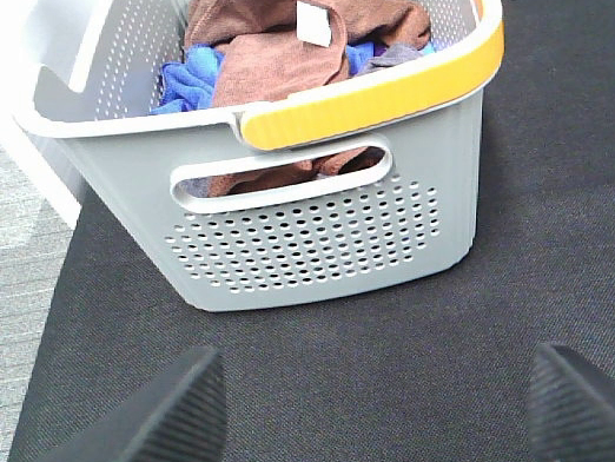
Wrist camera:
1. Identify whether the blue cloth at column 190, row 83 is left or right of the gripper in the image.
left
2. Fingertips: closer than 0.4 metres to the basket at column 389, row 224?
yes
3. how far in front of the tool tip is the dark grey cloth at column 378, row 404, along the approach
about 0.215 metres
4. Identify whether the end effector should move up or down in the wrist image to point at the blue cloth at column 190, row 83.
up
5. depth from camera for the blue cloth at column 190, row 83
about 0.489 metres
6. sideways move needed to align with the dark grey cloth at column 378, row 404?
right by 0.006 metres
